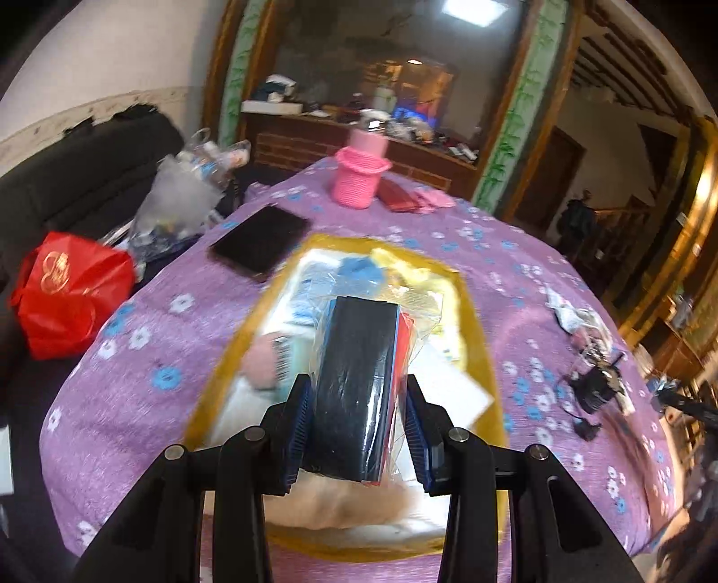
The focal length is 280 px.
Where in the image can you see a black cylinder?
(593, 393)

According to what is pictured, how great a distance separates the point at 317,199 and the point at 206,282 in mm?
286

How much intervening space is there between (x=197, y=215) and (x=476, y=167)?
1.229 metres

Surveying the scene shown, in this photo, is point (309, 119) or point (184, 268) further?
point (309, 119)

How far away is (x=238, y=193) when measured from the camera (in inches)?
39.69

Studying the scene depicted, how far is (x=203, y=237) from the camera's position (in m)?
0.310

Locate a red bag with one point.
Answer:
[67, 292]

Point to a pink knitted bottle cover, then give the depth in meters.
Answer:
(359, 177), 0.441 meters

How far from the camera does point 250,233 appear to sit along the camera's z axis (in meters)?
0.313

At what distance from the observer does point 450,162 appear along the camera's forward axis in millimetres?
1117

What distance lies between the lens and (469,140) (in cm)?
114.3

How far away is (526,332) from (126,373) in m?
0.459

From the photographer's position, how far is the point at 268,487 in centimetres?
6.1

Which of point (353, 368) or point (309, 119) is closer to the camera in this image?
point (353, 368)

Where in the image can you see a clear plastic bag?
[359,381]

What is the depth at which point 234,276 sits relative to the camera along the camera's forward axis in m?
0.265

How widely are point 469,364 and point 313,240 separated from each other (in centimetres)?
21.6

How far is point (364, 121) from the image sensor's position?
39.2cm

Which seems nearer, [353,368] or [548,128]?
[353,368]

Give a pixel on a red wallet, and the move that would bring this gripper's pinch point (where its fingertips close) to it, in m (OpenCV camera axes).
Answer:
(400, 197), offset (0.096, -0.270, 0.412)

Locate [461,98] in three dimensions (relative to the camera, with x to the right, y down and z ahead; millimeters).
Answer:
(544, -1078, 1027)

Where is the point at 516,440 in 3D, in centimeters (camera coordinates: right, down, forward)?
(14.9, 12.0, 20.1)

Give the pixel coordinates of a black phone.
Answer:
(260, 240)
